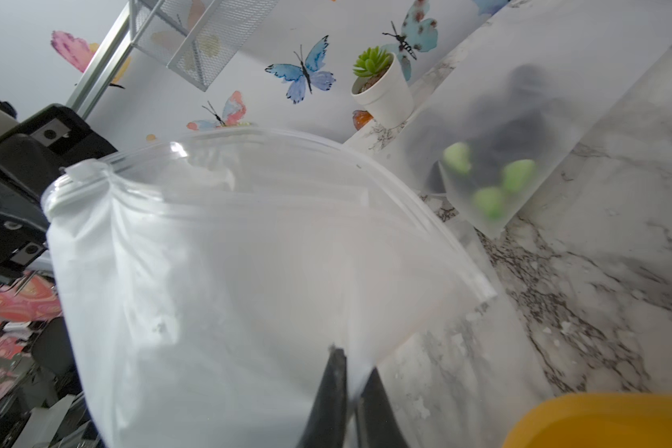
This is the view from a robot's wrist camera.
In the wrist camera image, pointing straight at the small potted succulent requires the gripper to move up.
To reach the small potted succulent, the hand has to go right.
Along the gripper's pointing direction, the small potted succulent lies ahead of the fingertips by 39.7 cm.
